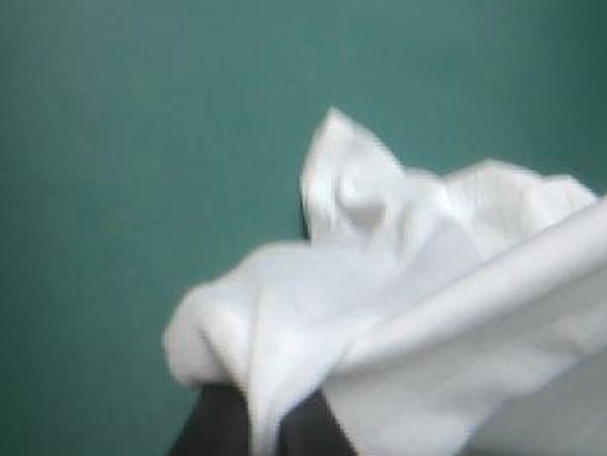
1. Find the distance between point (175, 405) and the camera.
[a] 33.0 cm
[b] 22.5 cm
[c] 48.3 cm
[c]
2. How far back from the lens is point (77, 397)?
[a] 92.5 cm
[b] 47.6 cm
[b]
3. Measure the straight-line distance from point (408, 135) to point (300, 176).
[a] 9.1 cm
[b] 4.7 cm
[a]
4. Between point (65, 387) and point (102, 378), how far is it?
2.1 cm
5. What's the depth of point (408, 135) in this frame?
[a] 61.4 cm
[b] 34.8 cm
[a]
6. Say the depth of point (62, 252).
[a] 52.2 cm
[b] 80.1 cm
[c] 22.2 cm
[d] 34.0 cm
[a]
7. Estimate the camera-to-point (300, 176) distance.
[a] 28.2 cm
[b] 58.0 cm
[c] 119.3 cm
[b]
